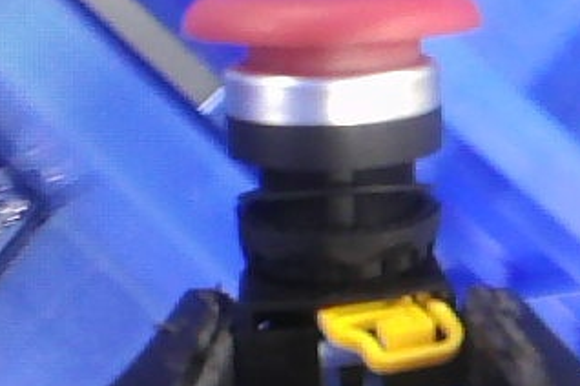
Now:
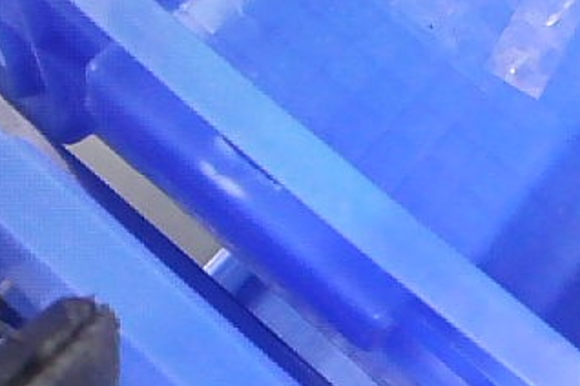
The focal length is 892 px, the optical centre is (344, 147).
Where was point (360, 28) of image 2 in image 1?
out of view
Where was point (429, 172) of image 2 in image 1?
hidden
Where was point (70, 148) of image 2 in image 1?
out of view
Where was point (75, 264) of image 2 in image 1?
[59, 94]
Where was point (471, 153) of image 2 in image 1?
out of view
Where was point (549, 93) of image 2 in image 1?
out of view
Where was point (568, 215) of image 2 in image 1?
out of view
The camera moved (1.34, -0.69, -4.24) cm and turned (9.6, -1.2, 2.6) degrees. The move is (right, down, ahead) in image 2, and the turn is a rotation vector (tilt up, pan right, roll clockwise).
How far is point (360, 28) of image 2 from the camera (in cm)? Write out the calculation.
Same point in image 1: out of view, so can't triangulate
Estimated depth ≈ 43.0 cm
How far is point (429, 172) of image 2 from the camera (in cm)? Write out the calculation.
Same point in image 1: hidden, so can't triangulate
Estimated depth ≈ 40.9 cm
